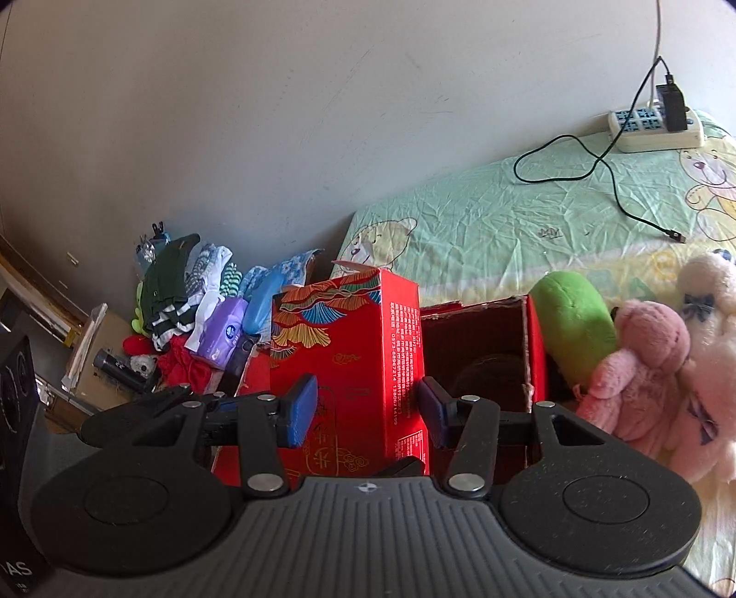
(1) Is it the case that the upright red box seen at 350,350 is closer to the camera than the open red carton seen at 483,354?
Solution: Yes
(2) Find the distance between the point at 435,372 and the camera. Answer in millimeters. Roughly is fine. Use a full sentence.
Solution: The point at 435,372 lies at roughly 329 mm from the camera.
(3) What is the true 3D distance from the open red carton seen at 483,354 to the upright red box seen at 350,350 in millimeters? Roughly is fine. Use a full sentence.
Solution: The direct distance between the open red carton seen at 483,354 and the upright red box seen at 350,350 works out to 187 mm.
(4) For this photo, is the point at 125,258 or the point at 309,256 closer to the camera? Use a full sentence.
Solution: Depth-wise, of the point at 125,258 and the point at 309,256, the nearer is the point at 309,256.
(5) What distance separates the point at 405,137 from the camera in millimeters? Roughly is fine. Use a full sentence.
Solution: The distance from the camera to the point at 405,137 is 563 mm.
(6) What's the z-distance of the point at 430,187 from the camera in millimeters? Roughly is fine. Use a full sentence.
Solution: The image puts the point at 430,187 at a depth of 614 mm.
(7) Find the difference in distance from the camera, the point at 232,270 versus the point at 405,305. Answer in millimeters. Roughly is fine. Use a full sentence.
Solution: The range offset of the point at 232,270 beyond the point at 405,305 is 692 mm.
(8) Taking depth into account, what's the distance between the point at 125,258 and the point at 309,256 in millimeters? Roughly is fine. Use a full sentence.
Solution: A straight line from the point at 125,258 to the point at 309,256 would be 908 mm long.
